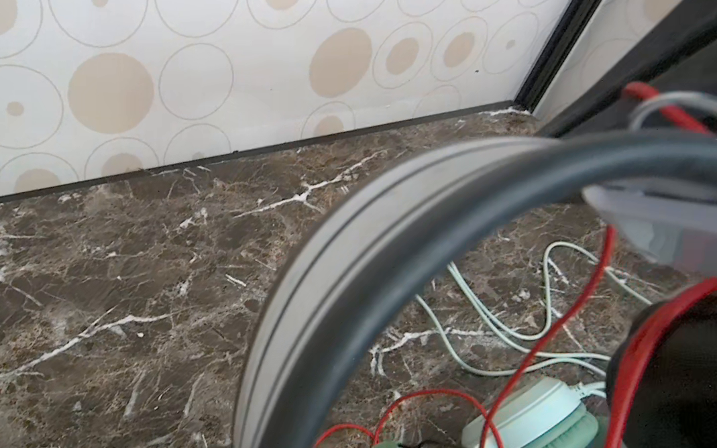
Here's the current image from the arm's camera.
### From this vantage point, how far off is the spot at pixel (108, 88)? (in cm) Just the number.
49.6

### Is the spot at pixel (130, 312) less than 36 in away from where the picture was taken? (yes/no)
yes

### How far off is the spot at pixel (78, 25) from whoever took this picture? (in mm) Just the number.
430

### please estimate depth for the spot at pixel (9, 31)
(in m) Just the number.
0.393

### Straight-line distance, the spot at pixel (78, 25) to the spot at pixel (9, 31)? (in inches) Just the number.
2.8

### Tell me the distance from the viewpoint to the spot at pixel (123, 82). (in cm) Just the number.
50.1

